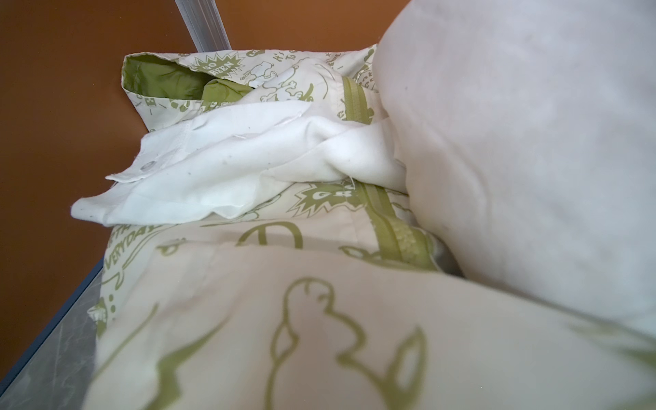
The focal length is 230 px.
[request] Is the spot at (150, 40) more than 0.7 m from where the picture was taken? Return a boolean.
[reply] False
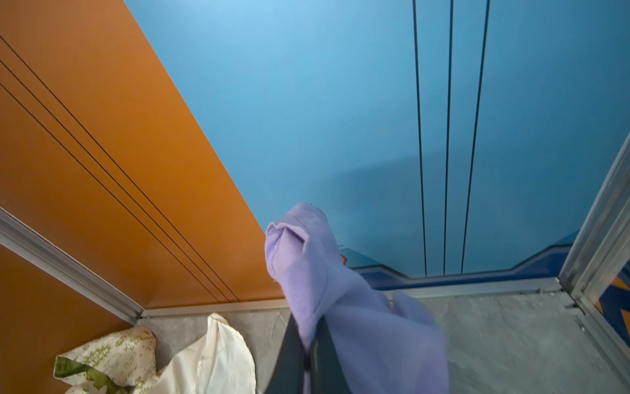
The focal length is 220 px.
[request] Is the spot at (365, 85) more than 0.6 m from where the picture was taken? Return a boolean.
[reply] False
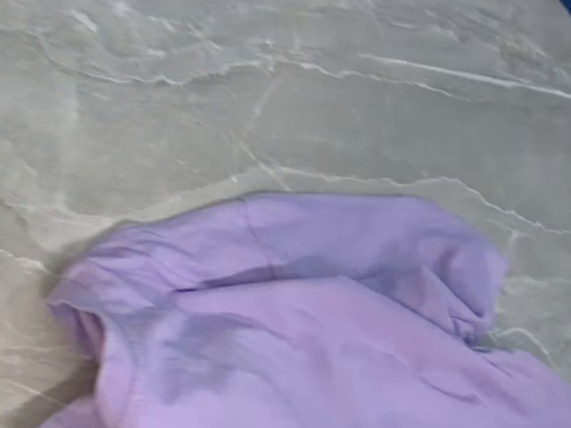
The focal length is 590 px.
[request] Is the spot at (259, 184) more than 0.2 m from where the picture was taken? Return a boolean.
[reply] True
